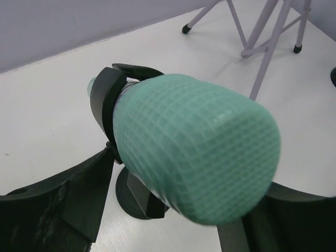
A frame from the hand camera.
Is the green microphone at (194, 152) to your left, gripper-wise? True or false?

false

